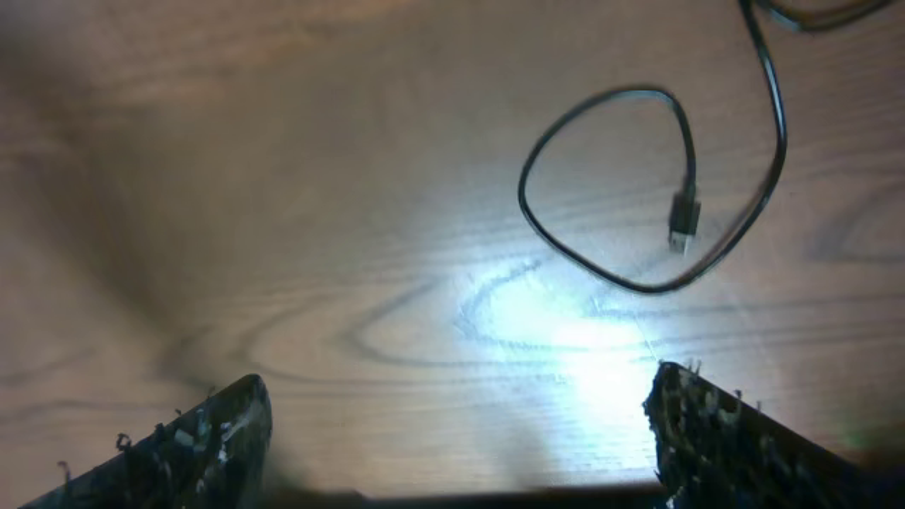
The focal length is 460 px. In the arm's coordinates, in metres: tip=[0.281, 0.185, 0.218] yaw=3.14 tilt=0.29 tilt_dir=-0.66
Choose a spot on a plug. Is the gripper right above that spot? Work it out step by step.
Plug: at (686, 205)
Spot straight below the gripper: (527, 220)
Offset right in the image: about 0.097 m
Offset up in the image: about 0.015 m
Image right, in the arm's axes = (cos(yaw), sin(yaw)) = (cos(3.14), sin(3.14)) = (-1.000, 0.002)
Image up, in the arm's axes = (-sin(yaw), cos(yaw)) = (-0.002, -1.000)
Move = offset right * image right + offset up * image up = 0.097 * (-1.000, 0.002) + 0.015 * (-0.002, -1.000) = (-0.097, -0.015) m
Goal = tip + move = (0.281, 0.185) + (-0.097, -0.015) = (0.184, 0.170) m
Distance to move = sqrt((-0.097)^2 + (-0.015)^2) = 0.098 m
Lined up (within 0.02 m)? 0.098 >= 0.02, so no
